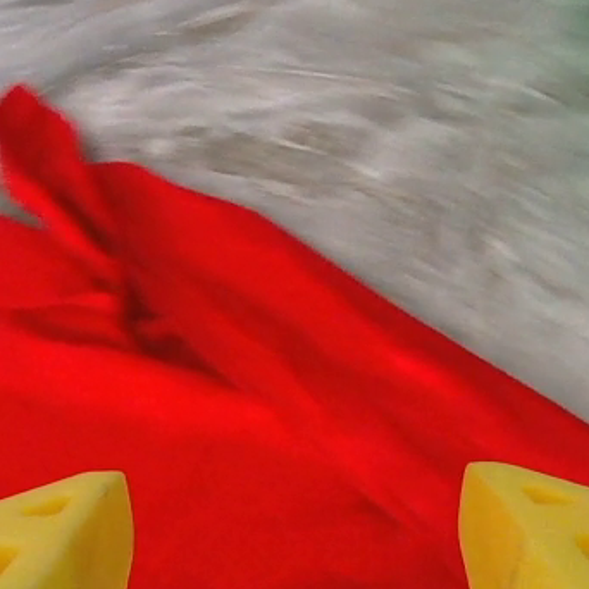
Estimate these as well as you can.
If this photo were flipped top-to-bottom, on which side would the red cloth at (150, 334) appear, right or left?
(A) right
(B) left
(B)

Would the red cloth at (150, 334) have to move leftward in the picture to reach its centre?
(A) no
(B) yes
(A)

